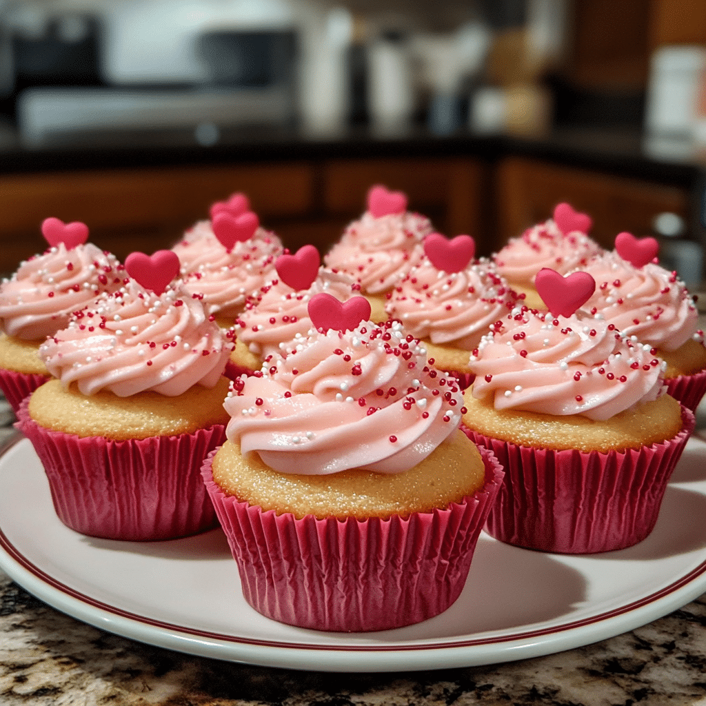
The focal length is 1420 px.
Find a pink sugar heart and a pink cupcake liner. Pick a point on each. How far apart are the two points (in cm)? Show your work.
Pink sugar heart: at (337, 312), depth: about 34.9 cm
Pink cupcake liner: at (354, 561), depth: about 33.5 cm
Difference across the image: about 5.9 cm
Depth difference = 34.9 - 33.5 = 1.4 cm
Straight-line distance = sqrt(difference across the image^2 + depth difference^2) = sqrt(5.9^2 + 1.4^2) = 6.1 cm
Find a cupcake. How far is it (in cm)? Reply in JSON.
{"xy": [349, 480], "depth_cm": 33.5}
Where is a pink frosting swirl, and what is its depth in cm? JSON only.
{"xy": [345, 404], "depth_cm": 33.7}
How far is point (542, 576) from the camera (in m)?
0.354
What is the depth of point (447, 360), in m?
0.438
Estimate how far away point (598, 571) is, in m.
0.357
